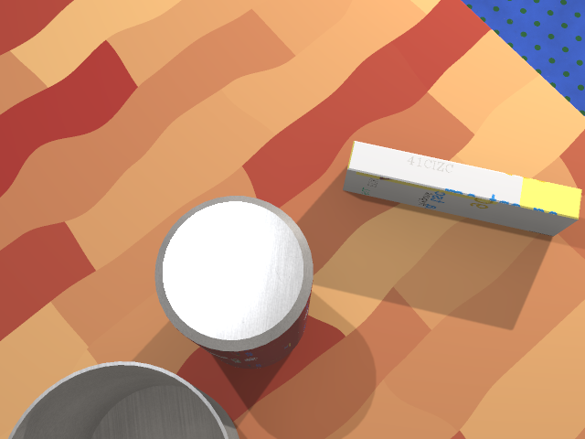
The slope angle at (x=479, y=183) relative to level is 0°.
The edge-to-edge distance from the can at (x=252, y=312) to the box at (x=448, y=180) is 6.1 centimetres.
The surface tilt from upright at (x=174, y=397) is 90°.
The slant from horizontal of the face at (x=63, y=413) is 87°.
